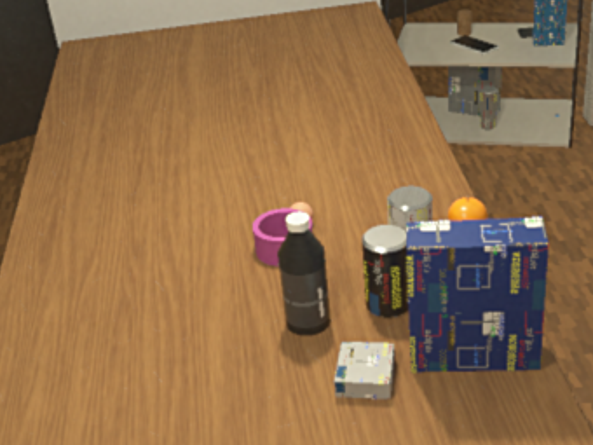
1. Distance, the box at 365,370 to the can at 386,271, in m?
Somewhere around 0.16 m.
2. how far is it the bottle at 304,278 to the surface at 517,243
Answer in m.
About 0.30 m.
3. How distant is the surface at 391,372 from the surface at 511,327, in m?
It comes to 0.16 m.
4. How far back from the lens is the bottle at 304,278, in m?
The depth is 1.33 m.
